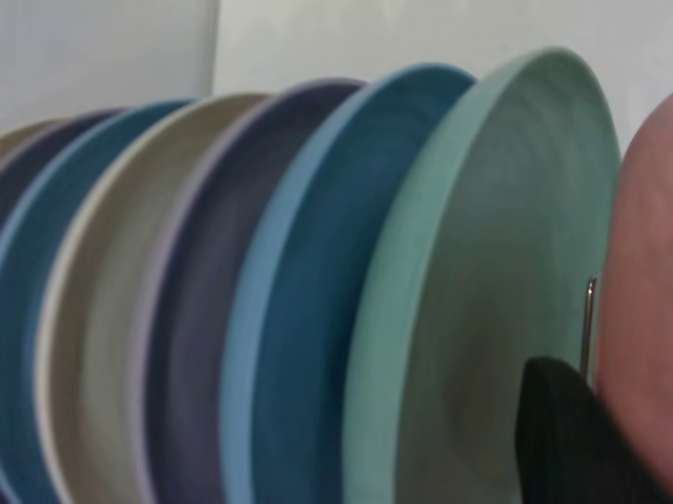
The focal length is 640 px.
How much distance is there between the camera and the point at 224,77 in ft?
1.497

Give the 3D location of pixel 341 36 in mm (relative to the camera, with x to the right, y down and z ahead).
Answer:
(-1, -137, 397)

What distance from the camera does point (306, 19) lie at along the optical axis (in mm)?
412

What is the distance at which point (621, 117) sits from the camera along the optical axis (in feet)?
1.003

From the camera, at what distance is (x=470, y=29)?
0.348 m

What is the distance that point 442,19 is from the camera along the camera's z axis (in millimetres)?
357

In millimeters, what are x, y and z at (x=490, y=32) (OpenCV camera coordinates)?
(77, -120, 341)

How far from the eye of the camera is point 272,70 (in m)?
0.430

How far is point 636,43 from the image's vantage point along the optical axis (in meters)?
0.301

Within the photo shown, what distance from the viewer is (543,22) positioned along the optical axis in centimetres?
32.5
